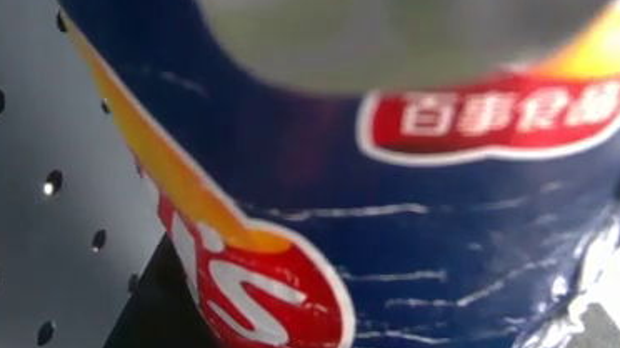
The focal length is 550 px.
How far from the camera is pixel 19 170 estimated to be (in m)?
0.101

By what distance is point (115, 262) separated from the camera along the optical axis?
0.139 metres

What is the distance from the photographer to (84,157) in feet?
0.389

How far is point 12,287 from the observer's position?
4.12 inches

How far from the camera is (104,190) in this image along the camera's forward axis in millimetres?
129

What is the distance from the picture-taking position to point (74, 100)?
112 millimetres

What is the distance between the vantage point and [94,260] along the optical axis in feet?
0.423

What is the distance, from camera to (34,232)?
108 millimetres

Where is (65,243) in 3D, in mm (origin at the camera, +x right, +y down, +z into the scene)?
(-53, 15, 118)

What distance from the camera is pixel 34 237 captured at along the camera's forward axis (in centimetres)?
10.8
